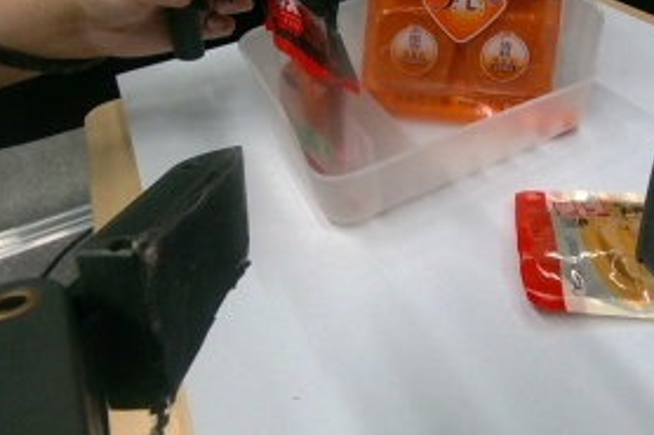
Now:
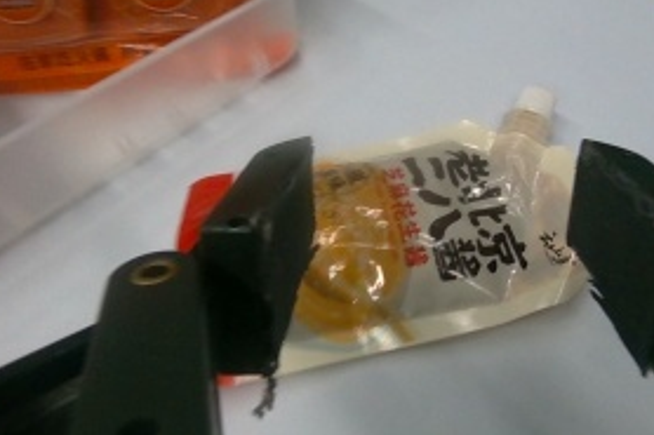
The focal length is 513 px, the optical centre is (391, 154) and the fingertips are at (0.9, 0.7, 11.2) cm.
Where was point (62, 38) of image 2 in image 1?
[428, 87]
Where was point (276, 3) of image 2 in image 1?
[579, 91]
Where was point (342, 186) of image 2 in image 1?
[629, 213]
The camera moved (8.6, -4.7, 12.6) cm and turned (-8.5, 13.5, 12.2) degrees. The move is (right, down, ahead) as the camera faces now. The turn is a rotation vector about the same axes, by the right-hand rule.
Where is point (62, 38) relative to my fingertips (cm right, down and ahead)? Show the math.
In image 1: (428, 87)
Lens distortion: small
With the camera's turn undone = (428, 87) rotated by (8.5, -13.5, -12.2) degrees = (282, 13)
Parallax in x = 282 − 62 = 220 px
Pixels from centre = 282 − 391 = -109 px
Depth = (focal length × move right − pixels from centre × move ahead) / parallax = (513 × 8.6 − (-109) × 12.6) / 220 = (4411.8 − (-1373.4)) / 220 = 5785.2 / 220 = 26.3 cm
Right of the camera ≈ -17.1 cm
Down from the camera ≈ -6.0 cm
Offset = (right, down, depth) − fingertips = (-17.1, -6.0, 26.3) − (0.9, 0.7, 11.2) = (-18.0, -6.7, 15.1) cm
Between the fingers? no
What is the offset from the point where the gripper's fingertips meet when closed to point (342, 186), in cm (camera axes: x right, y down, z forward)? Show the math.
In image 1: (629, 213)
Lens distortion: small
With the camera's turn undone = (629, 213) rotated by (8.5, -13.5, -12.2) degrees = (494, 100)
Parallax in x = 494 − 342 = 152 px
Pixels from centre = 494 − 391 = 103 px
Depth = (focal length × move right − pixels from centre × move ahead) / parallax = (513 × 8.6 − 103 × 12.6) / 152 = (4411.8 − 1297.8) / 152 = 3114 / 152 = 20.5 cm
Right of the camera = (x − centre x) × depth / focal length = (342 − 391) × 20.5 / 513 = -2.0 cm
Down from the camera = (y − centre y) × depth / focal length = (186 − 154) × 20.5 / 513 = 1.3 cm
Offset = (right, down, depth) − fingertips = (-2.0, 1.3, 20.5) − (0.9, 0.7, 11.2) = (-2.9, 0.6, 9.3) cm
Between the fingers? no
